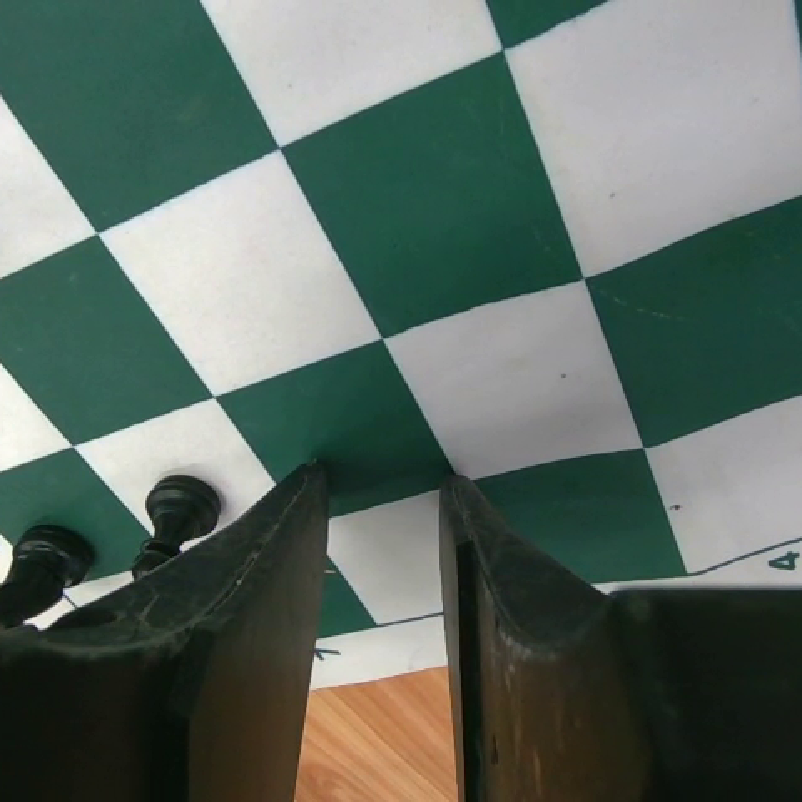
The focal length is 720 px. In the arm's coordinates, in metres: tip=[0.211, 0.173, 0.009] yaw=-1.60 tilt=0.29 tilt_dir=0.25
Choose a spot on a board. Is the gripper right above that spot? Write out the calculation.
Board: pixel (659, 259)
Spot straight below the gripper: (380, 481)
Error right in the picture ~ 0.048 m
Error up in the picture ~ 0.051 m
Picture right, in the arm's axes = (cos(yaw), sin(yaw)) = (cos(-1.60), sin(-1.60)) = (-0.029, -1.000)
Picture up, in the arm's axes = (-sin(yaw), cos(yaw)) = (1.000, -0.029)
Move = error right * picture right + error up * picture up = 0.048 * (-0.029, -1.000) + 0.051 * (1.000, -0.029) = (0.050, -0.049) m
Target = tip + move = (0.211, 0.173) + (0.050, -0.049) = (0.261, 0.124) m
Distance to move = sqrt(0.050**2 + (-0.049)**2) = 0.070 m
Lined up (within 0.02 m)? 0.070 >= 0.02, so no
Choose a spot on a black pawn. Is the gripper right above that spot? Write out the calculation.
Black pawn: pixel (54, 555)
Spot straight below the gripper: (380, 481)
Error right in the picture ~ -0.075 m
Error up in the picture ~ -0.024 m
Picture right, in the arm's axes = (cos(yaw), sin(yaw)) = (cos(-1.60), sin(-1.60)) = (-0.029, -1.000)
Picture up, in the arm's axes = (-sin(yaw), cos(yaw)) = (1.000, -0.029)
Move = error right * picture right + error up * picture up = -0.075 * (-0.029, -1.000) + (-0.024) * (1.000, -0.029) = (-0.022, 0.076) m
Target = tip + move = (0.211, 0.173) + (-0.022, 0.076) = (0.189, 0.249) m
Distance to move = sqrt((-0.022)**2 + 0.076**2) = 0.079 m
Lined up (within 0.02 m)? 0.079 >= 0.02, so no
